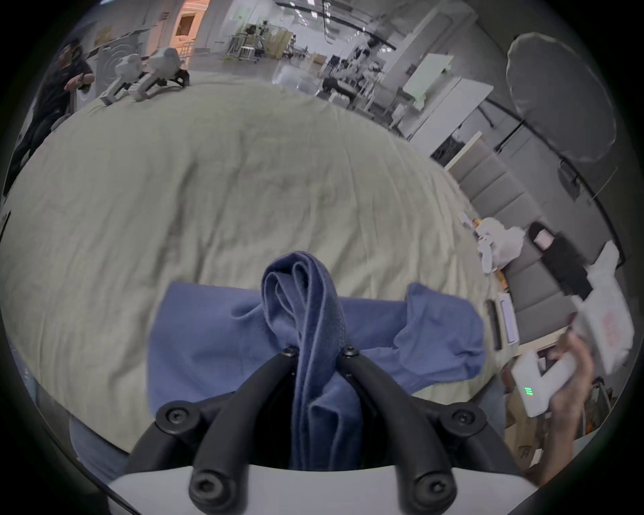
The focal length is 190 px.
distance from camera to point <387, 109>, in cm? No need to be exact. Leave out the unit. Answer: 349
Say whether point <339, 167> sits closer to the lens than point <251, 194> does. Answer: No
Which has the lower depth value, point <192, 159> or point <347, 391>? Answer: point <347, 391>
